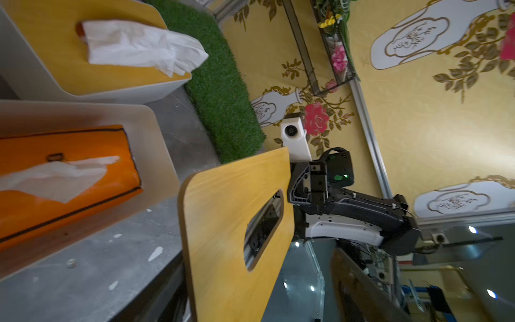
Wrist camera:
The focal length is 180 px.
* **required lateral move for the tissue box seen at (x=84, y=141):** Left.
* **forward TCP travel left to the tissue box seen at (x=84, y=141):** 12cm.
